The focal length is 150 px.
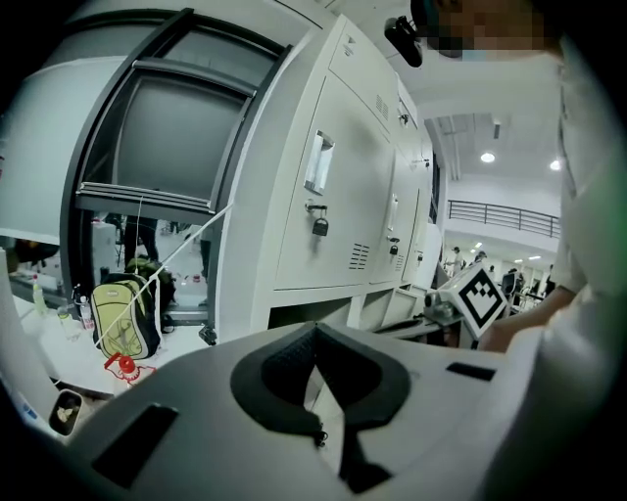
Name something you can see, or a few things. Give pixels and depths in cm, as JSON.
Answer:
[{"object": "padlock", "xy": [321, 225], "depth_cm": 21.3}]

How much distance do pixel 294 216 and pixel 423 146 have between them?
873mm

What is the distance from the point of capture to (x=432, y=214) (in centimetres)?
418.9

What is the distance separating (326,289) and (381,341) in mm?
223

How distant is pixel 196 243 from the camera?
0.773 metres

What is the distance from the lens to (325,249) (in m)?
0.269

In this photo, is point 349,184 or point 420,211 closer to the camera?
point 349,184

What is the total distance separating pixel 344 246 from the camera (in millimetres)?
300

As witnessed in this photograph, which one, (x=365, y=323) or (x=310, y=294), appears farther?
(x=365, y=323)

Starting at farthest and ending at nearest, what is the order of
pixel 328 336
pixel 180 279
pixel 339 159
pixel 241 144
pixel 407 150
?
pixel 180 279
pixel 241 144
pixel 407 150
pixel 339 159
pixel 328 336

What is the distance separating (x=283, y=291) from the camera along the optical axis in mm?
230

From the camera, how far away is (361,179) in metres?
0.296

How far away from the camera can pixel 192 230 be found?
0.735 m

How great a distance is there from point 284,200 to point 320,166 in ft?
0.295

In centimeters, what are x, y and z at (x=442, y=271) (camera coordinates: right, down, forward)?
(105.4, 17.2, 98.7)

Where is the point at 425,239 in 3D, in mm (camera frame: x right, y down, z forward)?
(667, -68, 761)

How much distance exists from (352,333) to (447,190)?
7.482 meters

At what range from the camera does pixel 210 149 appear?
2.142 feet
